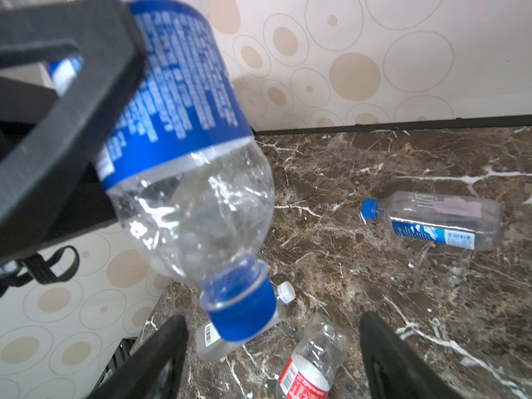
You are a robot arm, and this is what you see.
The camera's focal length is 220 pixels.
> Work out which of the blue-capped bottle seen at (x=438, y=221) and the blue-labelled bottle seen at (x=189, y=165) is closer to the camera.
the blue-labelled bottle
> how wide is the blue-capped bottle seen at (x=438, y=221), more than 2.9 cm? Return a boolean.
true
